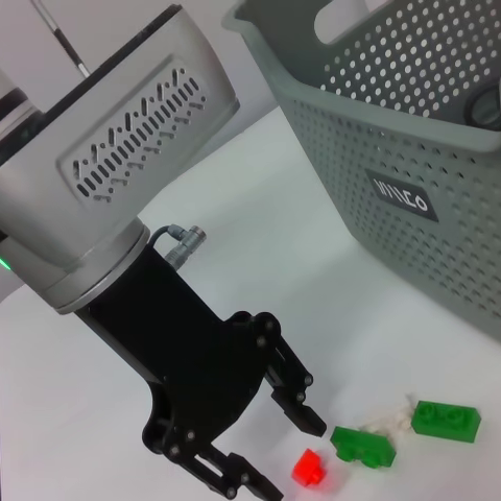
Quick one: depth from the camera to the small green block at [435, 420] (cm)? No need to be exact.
about 33 cm

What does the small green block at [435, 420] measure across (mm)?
about 17 mm

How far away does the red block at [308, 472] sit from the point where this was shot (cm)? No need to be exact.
about 34 cm

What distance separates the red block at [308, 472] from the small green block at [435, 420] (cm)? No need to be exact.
about 7 cm

